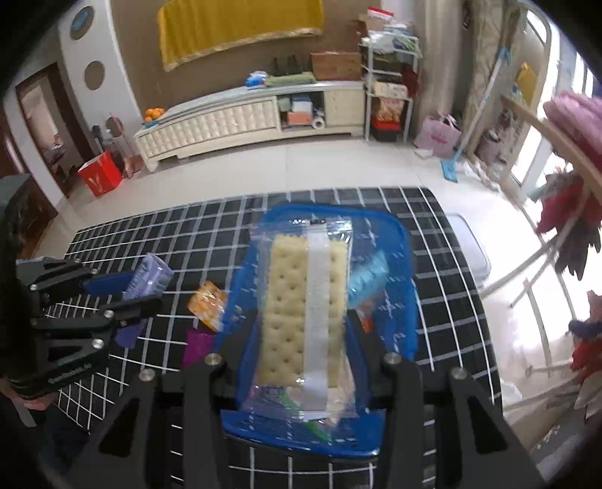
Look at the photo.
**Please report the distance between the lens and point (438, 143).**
Somewhere near 125.3cm.

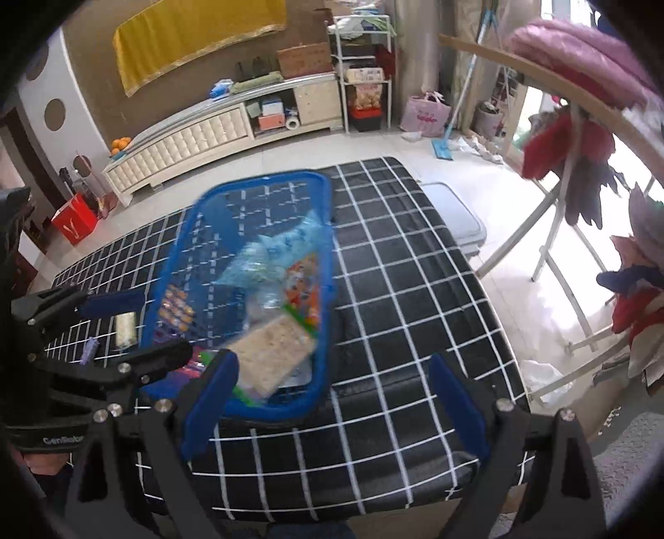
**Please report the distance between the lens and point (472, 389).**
Somewhere near 7.7cm.

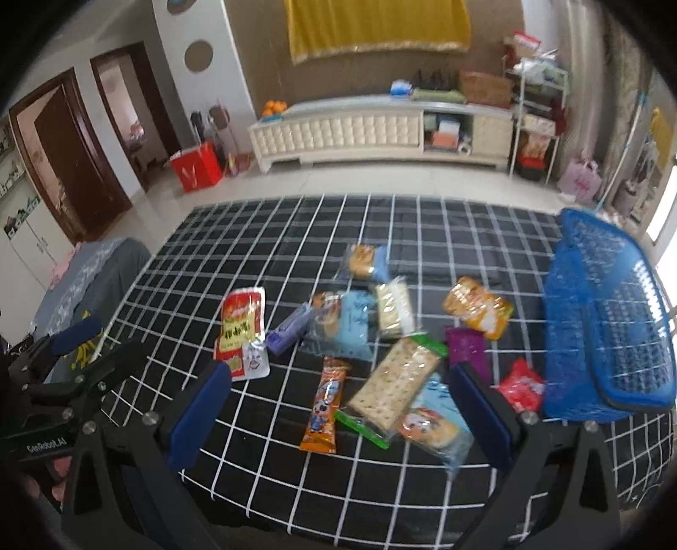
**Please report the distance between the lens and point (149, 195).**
Somewhere near 226.4cm.

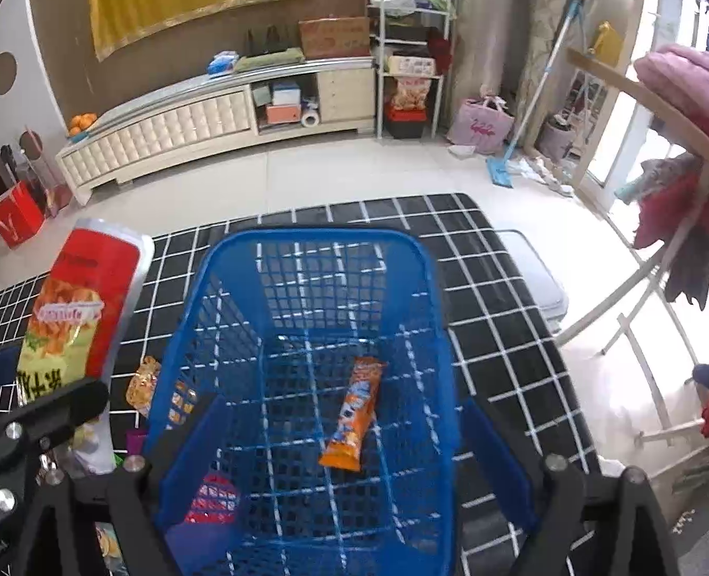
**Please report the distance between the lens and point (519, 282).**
Somewhere near 38.2cm.

